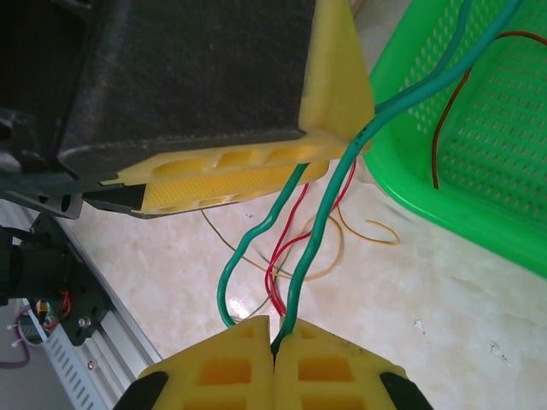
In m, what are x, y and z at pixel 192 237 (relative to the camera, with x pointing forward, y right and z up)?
(0.364, -0.087, -0.032)

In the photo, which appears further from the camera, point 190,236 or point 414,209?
point 190,236

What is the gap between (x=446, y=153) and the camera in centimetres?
27.1

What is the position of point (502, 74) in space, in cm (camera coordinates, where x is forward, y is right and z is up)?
(26.2, 18.0, 10.6)

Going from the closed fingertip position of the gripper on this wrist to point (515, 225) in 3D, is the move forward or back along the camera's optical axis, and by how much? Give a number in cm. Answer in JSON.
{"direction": "forward", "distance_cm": 7.2}

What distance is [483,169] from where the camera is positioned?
0.255 meters

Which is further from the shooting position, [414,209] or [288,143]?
[414,209]

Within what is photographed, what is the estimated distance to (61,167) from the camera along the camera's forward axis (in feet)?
0.171

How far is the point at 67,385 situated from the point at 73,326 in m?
0.070

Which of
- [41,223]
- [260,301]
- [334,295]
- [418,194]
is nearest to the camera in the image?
[418,194]

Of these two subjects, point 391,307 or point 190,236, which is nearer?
point 391,307

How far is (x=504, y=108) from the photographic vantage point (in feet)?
0.842

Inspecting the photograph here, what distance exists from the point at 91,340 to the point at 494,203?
44.0cm

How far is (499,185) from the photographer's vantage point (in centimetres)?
24.9

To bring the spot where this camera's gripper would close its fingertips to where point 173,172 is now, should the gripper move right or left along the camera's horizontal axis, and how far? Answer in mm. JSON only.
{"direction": "left", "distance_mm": 20}

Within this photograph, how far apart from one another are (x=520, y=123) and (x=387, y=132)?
0.415ft

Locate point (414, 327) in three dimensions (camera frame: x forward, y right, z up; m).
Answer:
(0.257, 0.108, -0.092)

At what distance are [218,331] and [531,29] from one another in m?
0.370

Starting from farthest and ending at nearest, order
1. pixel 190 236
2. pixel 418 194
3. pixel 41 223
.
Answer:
pixel 41 223
pixel 190 236
pixel 418 194

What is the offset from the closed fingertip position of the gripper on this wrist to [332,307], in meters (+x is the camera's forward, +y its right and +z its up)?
(0.193, 0.050, -0.049)

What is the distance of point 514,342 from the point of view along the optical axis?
23.0 centimetres

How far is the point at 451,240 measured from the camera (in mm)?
259

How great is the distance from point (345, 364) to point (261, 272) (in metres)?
0.255

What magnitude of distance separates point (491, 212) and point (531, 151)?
0.112 m

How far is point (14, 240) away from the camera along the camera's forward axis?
45.5cm

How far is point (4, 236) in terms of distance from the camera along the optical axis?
35.7cm

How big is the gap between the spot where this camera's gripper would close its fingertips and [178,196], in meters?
0.049
